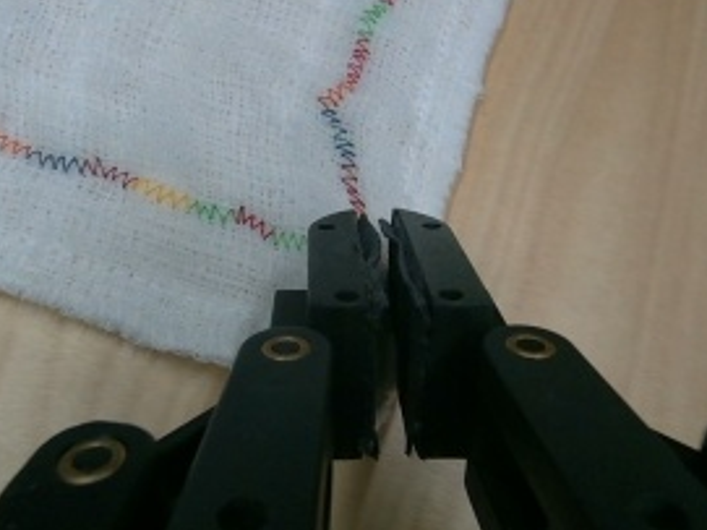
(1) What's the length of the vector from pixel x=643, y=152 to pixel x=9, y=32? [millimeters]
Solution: Roughly 149 mm in a straight line.
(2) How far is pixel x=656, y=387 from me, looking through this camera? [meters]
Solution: Estimated at 0.113 m.
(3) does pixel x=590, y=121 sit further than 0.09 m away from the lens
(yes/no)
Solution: yes
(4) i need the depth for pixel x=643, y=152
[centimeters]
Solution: The camera is 13.4 cm from pixel x=643, y=152.
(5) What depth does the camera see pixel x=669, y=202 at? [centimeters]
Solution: Looks like 12.9 cm.
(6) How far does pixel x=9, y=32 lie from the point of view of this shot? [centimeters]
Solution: 12.8 cm, roughly.
